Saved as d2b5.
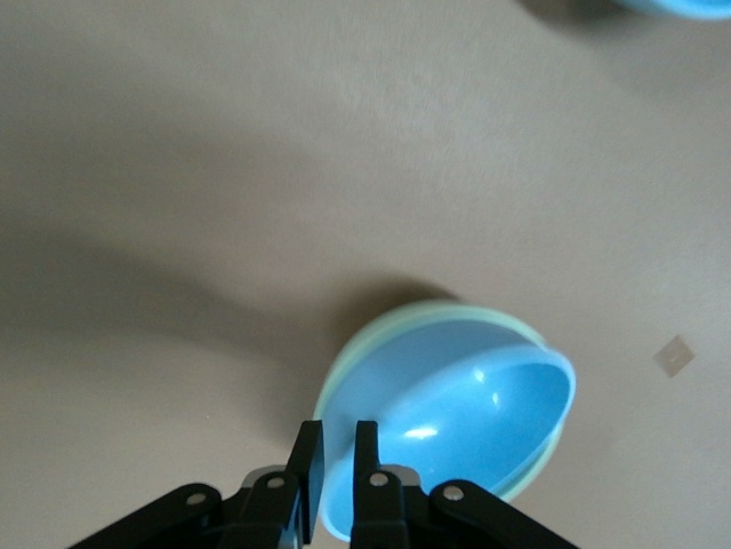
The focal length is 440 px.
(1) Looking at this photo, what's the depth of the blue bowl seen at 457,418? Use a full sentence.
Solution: The distance from the camera to the blue bowl seen at 457,418 is 25.4 cm.
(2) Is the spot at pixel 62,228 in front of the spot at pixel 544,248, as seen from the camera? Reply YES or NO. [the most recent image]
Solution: YES.
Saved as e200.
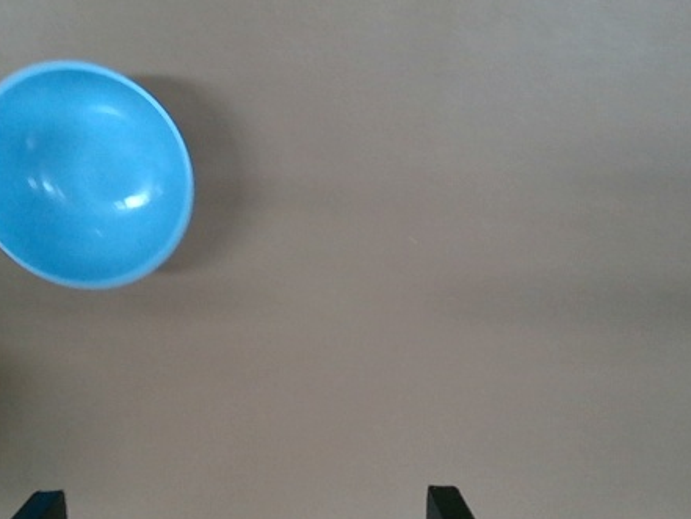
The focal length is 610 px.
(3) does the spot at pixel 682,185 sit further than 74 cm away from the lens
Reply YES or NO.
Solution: NO.
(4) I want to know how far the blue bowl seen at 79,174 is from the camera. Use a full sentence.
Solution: From the lens, the blue bowl seen at 79,174 is about 39.0 cm away.
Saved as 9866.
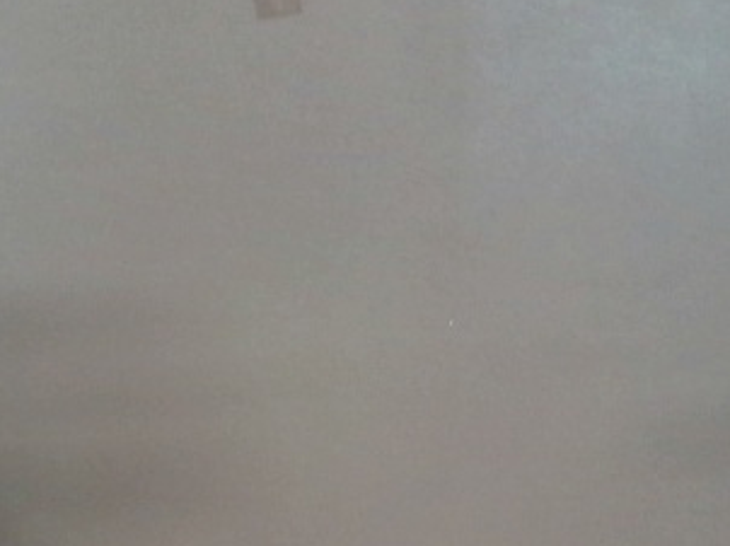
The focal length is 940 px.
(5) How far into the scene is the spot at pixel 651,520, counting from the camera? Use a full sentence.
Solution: The distance between the lens and the spot at pixel 651,520 is 54.7 cm.
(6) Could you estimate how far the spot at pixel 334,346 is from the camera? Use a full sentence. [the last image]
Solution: In camera coordinates, the spot at pixel 334,346 has a depth of 52.2 cm.
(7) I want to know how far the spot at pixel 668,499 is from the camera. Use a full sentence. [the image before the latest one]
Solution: The photo places the spot at pixel 668,499 at a depth of 52.7 cm.
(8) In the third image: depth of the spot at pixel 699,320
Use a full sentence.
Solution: Along the camera's viewing axis, the spot at pixel 699,320 is 53.3 cm out.
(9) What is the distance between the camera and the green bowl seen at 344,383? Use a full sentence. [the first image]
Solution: Seen from the camera, the green bowl seen at 344,383 lies at a depth of 19.9 cm.
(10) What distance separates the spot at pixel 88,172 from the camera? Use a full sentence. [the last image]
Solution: In camera coordinates, the spot at pixel 88,172 has a depth of 50.1 cm.
